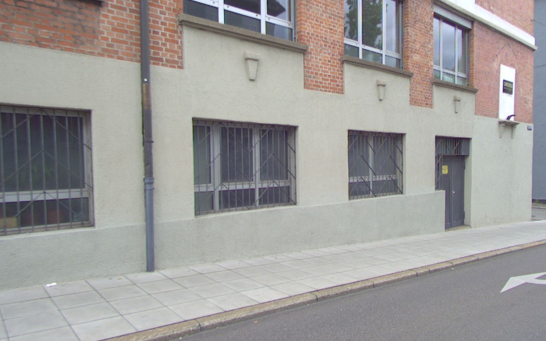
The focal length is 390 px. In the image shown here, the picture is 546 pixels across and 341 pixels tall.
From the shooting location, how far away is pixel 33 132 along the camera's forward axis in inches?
211

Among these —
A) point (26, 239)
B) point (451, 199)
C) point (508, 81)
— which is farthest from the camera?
point (508, 81)

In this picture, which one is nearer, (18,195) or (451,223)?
(18,195)

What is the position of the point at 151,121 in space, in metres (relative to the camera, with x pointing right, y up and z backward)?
(-1.80, 0.70, -5.93)

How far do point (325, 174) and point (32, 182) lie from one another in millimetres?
5319

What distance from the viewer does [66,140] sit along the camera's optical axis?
5538 millimetres

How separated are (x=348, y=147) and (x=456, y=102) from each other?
5.19 meters

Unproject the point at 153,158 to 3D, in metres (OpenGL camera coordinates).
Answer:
(-1.78, 0.16, -5.95)

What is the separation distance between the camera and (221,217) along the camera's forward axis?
6.83 m

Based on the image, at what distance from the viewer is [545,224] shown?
14617 millimetres

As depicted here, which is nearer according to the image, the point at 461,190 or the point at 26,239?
the point at 26,239

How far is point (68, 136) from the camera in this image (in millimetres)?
5646

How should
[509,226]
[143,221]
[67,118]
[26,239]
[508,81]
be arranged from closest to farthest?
[26,239]
[67,118]
[143,221]
[509,226]
[508,81]

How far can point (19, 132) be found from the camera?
526cm

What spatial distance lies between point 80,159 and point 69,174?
0.28 metres

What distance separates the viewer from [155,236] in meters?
6.10

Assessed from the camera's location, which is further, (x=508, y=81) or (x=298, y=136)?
(x=508, y=81)

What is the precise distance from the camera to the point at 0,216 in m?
5.13

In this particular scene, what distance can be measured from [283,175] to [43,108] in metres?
4.39

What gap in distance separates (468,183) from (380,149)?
5236mm

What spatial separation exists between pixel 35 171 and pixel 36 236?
865mm

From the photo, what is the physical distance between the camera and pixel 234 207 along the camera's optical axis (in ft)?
24.0

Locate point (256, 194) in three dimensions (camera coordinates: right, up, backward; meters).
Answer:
(-0.30, -0.44, -7.51)
